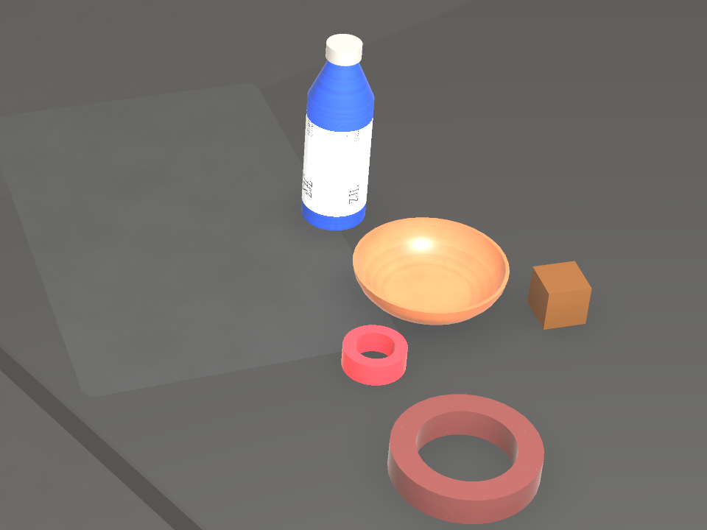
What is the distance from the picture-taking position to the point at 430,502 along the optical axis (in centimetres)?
134.3

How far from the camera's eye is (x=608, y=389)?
1474 mm

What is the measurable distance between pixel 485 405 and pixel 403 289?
6.85 inches

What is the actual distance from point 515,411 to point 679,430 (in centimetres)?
13.4

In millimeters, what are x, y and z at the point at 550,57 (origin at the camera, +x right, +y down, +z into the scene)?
(198, -209, 1876)

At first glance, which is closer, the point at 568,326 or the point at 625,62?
the point at 568,326

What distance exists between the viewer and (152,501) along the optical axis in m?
1.373

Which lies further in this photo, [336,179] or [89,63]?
[89,63]

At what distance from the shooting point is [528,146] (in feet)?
5.723

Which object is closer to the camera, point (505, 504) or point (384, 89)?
point (505, 504)

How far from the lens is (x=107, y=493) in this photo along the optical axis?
235.5 centimetres

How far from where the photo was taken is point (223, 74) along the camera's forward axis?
3162 millimetres

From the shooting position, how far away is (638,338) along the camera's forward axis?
152.8 cm

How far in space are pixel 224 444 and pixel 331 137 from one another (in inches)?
11.89

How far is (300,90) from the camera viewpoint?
179.7cm

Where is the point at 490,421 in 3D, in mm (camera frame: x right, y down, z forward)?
(104, 118, 1406)
